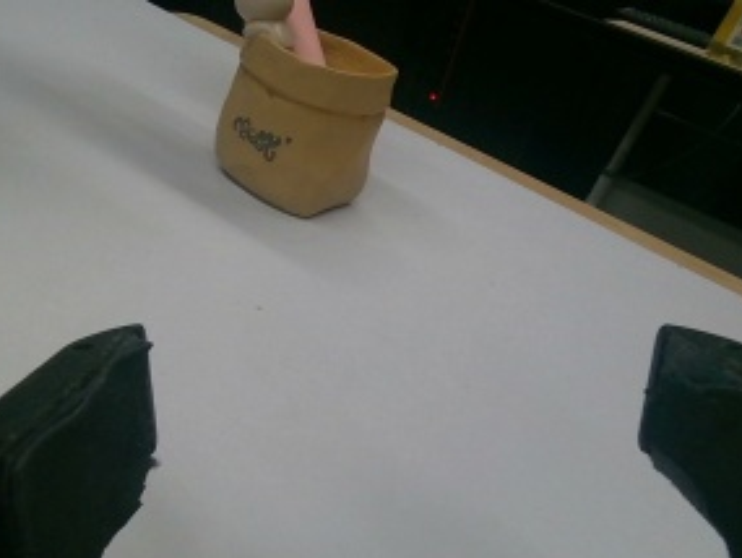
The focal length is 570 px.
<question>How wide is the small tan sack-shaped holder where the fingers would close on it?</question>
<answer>0.08m</answer>
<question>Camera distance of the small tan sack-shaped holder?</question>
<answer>0.27m</answer>
